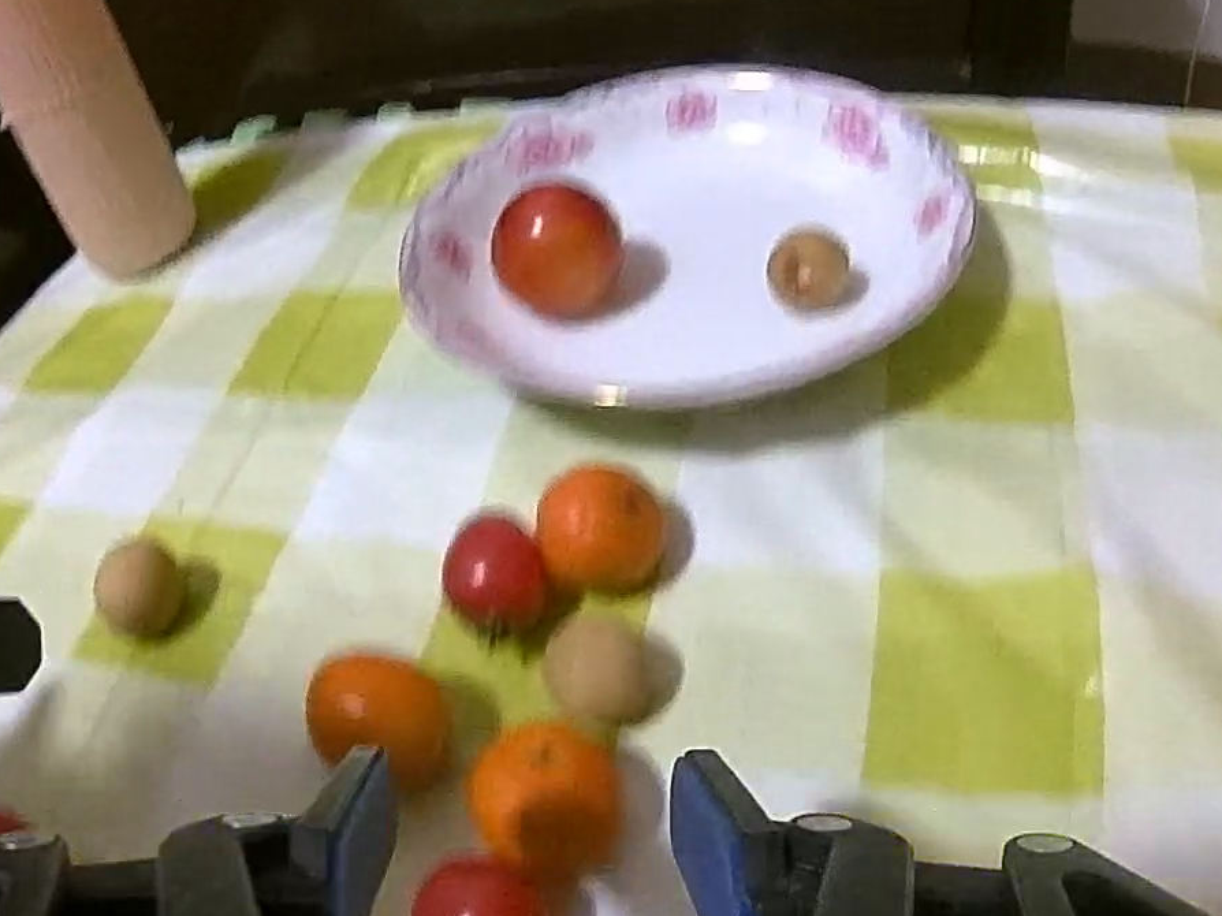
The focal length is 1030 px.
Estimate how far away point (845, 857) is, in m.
0.090
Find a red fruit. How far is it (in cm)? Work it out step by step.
Position in the image: (554, 248)
Edges: (557, 182), (557, 321)
Span in pixels = 321 - 182 = 139 px
Physical span: about 4.4 cm
Distance = focal length * physical span / span in pixels = 1030 * 4.4 / 139 = 32.6 cm
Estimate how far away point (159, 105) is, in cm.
53.8
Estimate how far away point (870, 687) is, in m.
0.227
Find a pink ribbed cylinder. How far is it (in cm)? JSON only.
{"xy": [62, 81], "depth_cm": 35.0}
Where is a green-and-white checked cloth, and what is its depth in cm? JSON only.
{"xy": [1135, 544], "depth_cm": 22.6}
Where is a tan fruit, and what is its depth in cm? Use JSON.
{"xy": [598, 666], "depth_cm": 22.7}
